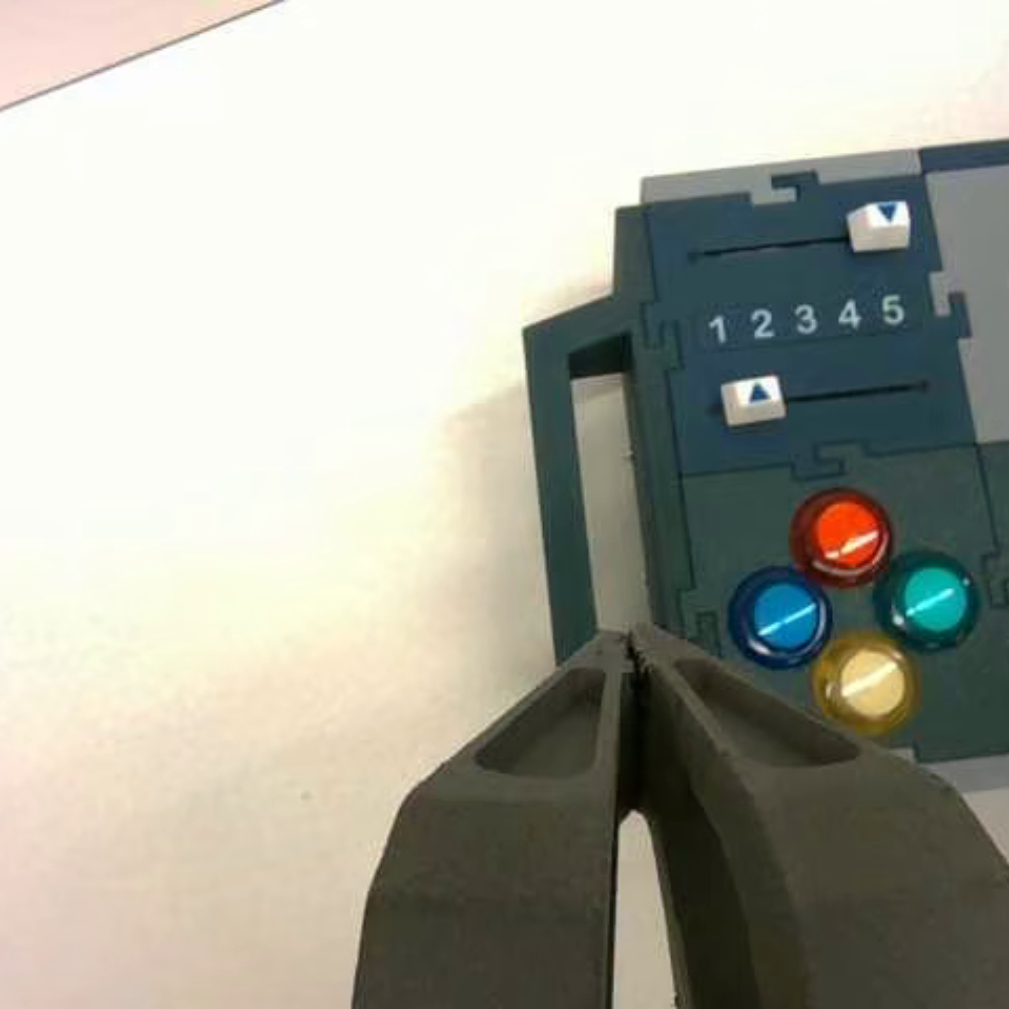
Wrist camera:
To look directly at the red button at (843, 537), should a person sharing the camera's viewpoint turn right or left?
right

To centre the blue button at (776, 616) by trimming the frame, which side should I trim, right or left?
left

